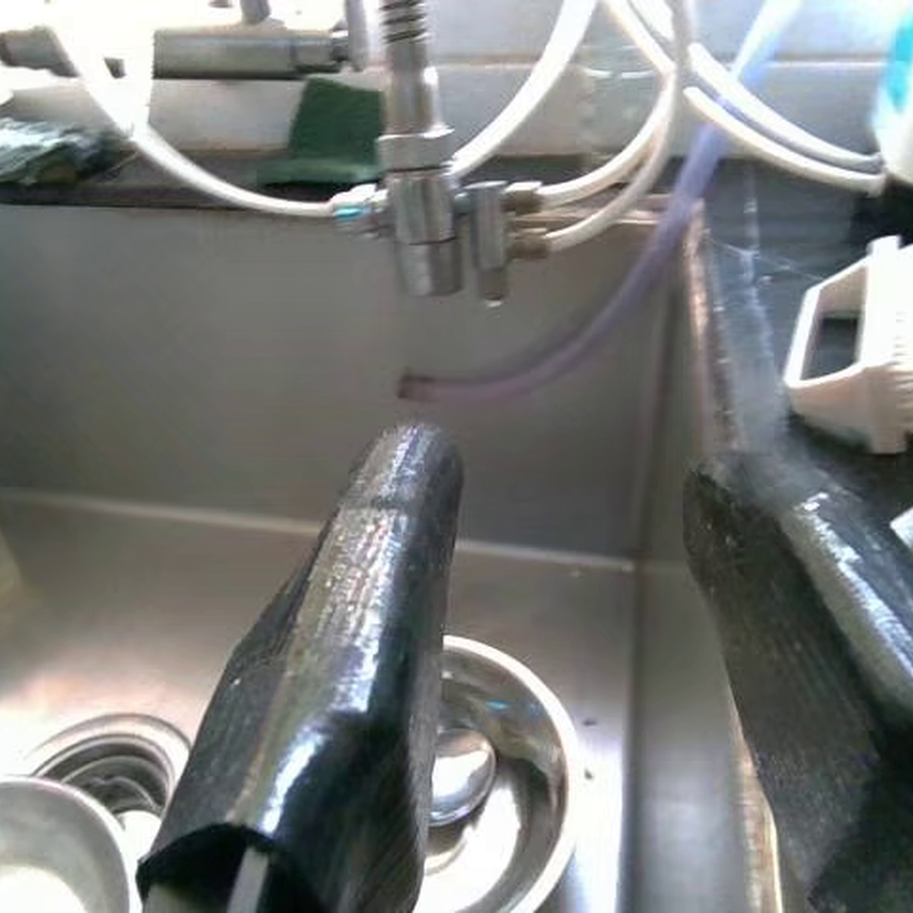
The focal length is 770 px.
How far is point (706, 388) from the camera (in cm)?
22.8
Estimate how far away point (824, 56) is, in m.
0.332
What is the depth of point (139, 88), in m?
0.348
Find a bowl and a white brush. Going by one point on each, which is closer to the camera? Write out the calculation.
Bowl: at (480, 763), depth ≈ 37.2 cm
White brush: at (870, 343), depth ≈ 19.1 cm
Compare the depths: 19.1 < 37.2
Closer to the camera: white brush
